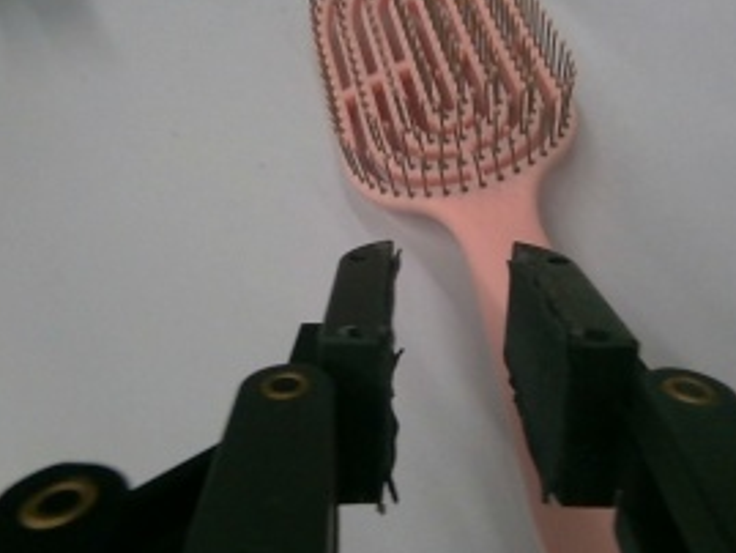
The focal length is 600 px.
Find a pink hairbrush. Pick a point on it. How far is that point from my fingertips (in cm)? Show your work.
Where the fingertips would meet: at (440, 281), depth ≈ 11.2 cm
Pink hairbrush: at (447, 69), depth ≈ 18.5 cm
Forward = object depth - fingertip depth = 18.5 - 11.2 = 7.3 cm
Right of the fingertips ≈ 0.8 cm
Down from the fingertips ≈ -6.1 cm
Straight-line distance = √(forward² + right² + down²) = √(7.3² + 0.8² + (-6.1)²) = 9.5 cm
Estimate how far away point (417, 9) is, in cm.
20.1
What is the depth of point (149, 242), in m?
0.192
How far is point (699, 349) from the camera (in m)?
0.144
